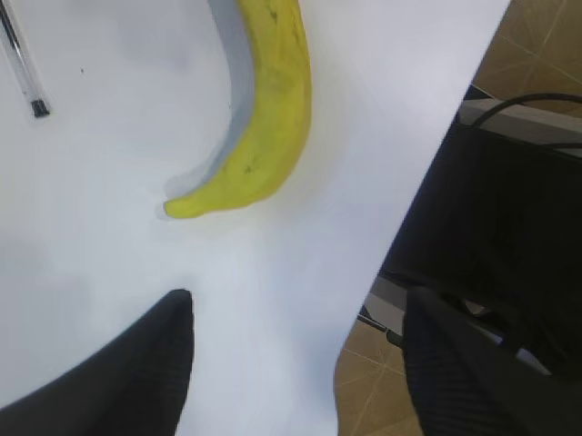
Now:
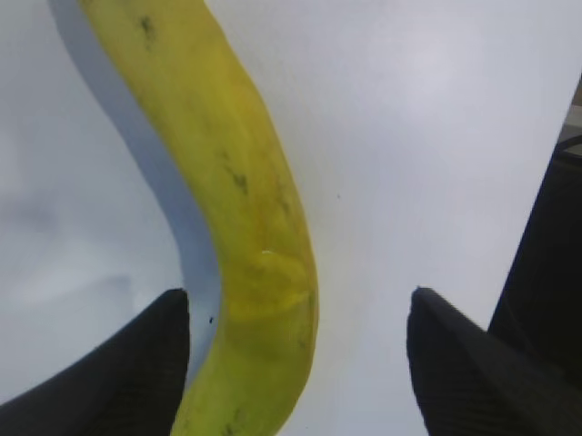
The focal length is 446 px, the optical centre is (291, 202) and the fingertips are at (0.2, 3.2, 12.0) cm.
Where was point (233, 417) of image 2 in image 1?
[251, 162]
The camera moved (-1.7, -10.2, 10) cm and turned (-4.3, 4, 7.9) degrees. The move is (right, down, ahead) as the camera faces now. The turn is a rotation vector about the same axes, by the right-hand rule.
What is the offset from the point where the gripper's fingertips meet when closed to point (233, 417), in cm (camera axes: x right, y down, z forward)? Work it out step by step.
Match in image 1: (251, 162)
Lens distortion: small
With the camera's turn undone = (251, 162) rotated by (4.3, -4, -7.9) degrees = (211, 136)
Shift in y = 136 − 417 = -281 px
Pixels from centre = 136 − 202 = -66 px
Depth = (focal length × move down − pixels from centre × move ahead) ÷ shift = (446 × (-10.2) − (-66) × 10) ÷ (-281) = (-4549.2 − (-660)) ÷ (-281) = -3889.2 ÷ (-281) = 13.8 cm
Right of the camera = (x − centre x) × depth ÷ focal length = (233 − 291) × 13.8 ÷ 446 = -1.8 cm
Down from the camera = (y − centre y) × depth ÷ focal length = (417 − 202) × 13.8 ÷ 446 = 6.7 cm
From the fingertips = (right, down, depth) − fingertips = (-1.8, 6.7, 13.8) − (0.2, 3.2, 12.0) = (-2.0, 3.5, 1.8) cm
Between the fingers? no
